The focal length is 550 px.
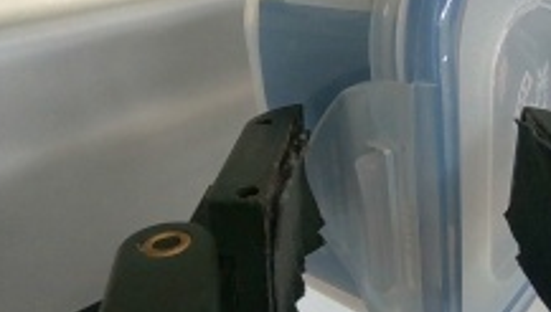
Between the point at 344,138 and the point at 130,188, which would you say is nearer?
the point at 344,138

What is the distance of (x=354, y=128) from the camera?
9.7 centimetres

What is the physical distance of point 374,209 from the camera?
9.9 cm

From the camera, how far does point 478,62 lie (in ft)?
0.293

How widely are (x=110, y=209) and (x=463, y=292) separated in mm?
115

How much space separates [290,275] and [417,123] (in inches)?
1.21

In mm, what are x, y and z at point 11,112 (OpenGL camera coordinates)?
(-76, 13, -174)

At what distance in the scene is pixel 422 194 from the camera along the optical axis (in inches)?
3.54

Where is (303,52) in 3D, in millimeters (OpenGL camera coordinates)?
(6, 20, -108)

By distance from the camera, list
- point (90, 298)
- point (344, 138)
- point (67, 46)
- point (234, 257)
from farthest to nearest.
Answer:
point (67, 46) → point (90, 298) → point (344, 138) → point (234, 257)

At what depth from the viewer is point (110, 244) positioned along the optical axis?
0.568 ft

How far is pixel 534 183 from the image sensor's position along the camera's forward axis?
85 millimetres

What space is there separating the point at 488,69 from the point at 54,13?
141 millimetres

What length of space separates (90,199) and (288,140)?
10.3cm

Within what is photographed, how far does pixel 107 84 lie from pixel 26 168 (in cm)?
3.8

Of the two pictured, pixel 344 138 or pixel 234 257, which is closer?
pixel 234 257

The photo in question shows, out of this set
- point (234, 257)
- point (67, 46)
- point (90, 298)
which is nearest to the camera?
point (234, 257)

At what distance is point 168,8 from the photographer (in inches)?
8.38

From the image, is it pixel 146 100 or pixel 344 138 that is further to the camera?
pixel 146 100

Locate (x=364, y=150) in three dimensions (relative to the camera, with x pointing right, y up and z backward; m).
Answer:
(0.016, 0.001, -0.096)

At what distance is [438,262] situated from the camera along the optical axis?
0.094 meters

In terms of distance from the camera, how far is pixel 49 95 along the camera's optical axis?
0.181m
